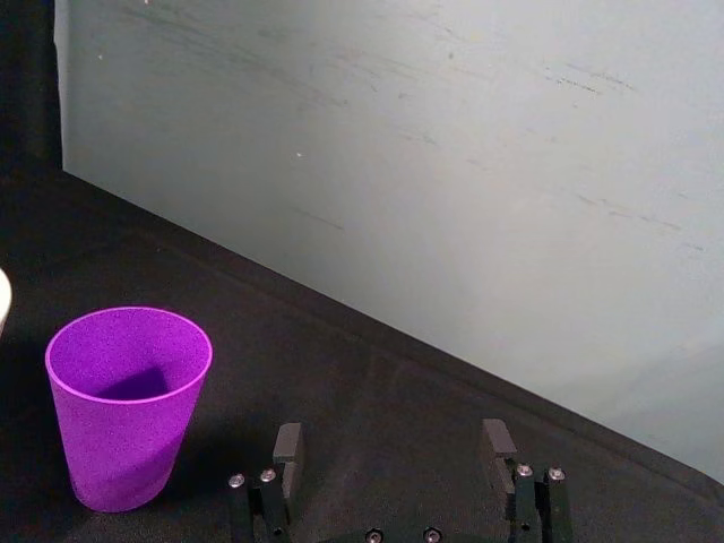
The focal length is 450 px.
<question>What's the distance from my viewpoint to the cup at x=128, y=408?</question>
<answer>Close to 0.169 m.</answer>
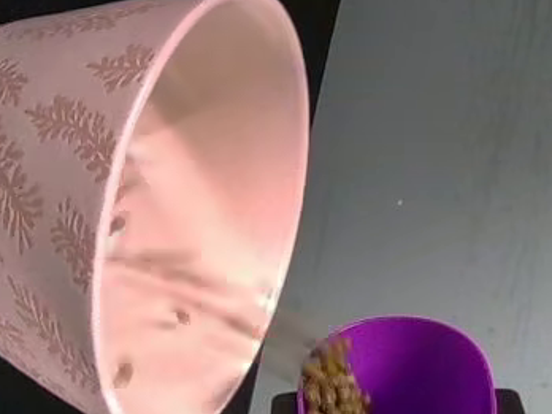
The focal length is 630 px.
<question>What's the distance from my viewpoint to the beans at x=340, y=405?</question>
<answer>Close to 0.167 m.</answer>
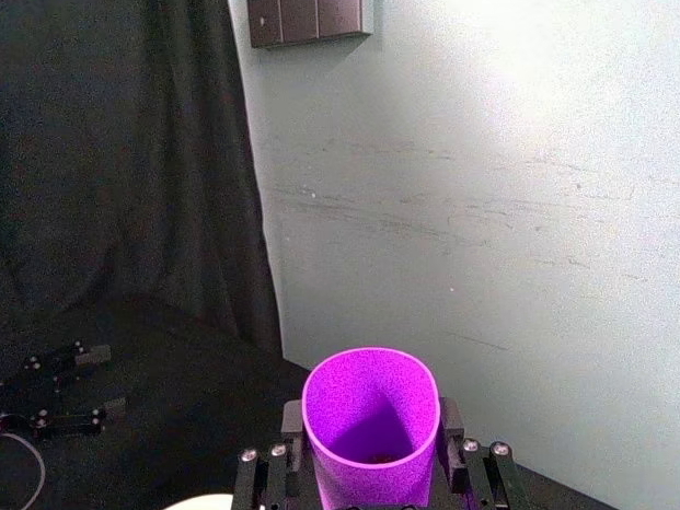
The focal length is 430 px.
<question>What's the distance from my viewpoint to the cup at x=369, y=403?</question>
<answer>Close to 0.173 m.</answer>
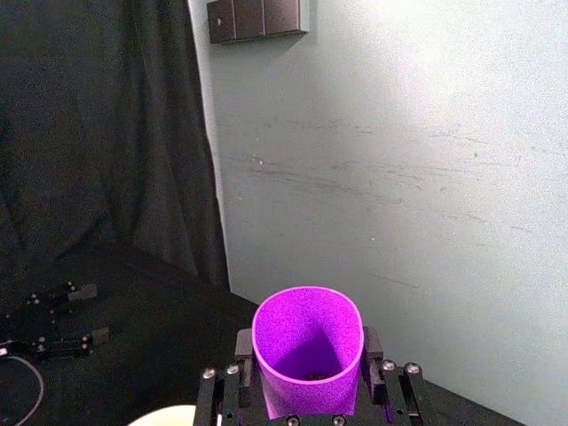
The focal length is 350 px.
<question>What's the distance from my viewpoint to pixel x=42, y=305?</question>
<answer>Close to 0.416 m.</answer>
